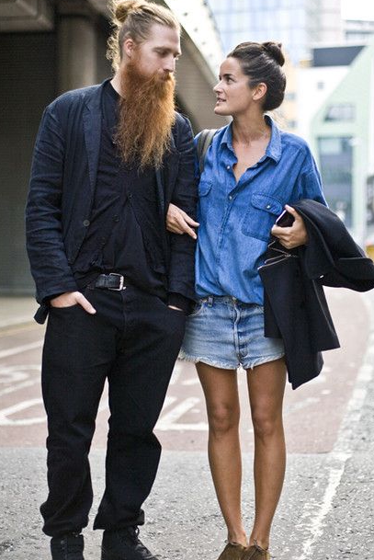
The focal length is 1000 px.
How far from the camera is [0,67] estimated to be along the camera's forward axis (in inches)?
975

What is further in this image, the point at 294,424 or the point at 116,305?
the point at 294,424

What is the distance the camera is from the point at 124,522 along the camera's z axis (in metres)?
3.81

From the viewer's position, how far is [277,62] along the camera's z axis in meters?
3.86

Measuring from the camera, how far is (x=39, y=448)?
6.38 metres

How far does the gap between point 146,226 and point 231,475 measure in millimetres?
1029

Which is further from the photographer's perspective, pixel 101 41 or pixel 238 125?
pixel 101 41

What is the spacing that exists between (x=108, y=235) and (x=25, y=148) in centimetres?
2195

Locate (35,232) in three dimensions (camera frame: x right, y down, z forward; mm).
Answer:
(-542, -171, 3592)

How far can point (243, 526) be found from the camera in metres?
4.23

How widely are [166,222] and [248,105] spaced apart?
546mm

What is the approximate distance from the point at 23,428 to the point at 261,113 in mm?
3955

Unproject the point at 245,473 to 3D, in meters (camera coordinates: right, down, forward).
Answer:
(0.34, 1.11, 5.75)

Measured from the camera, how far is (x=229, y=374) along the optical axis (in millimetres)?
3836

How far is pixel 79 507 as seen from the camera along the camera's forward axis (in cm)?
366

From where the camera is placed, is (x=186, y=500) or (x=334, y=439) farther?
(x=334, y=439)

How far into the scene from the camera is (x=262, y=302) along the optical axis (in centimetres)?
379

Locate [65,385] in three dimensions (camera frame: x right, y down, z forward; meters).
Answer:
(-0.44, 0.38, 3.61)

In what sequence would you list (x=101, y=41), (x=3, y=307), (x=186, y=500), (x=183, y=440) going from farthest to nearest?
(x=101, y=41), (x=3, y=307), (x=183, y=440), (x=186, y=500)

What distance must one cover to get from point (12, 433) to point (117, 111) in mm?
3777

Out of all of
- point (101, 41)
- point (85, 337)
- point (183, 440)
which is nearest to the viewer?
point (85, 337)

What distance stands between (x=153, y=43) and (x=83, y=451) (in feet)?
4.85

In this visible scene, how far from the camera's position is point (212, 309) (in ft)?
12.6
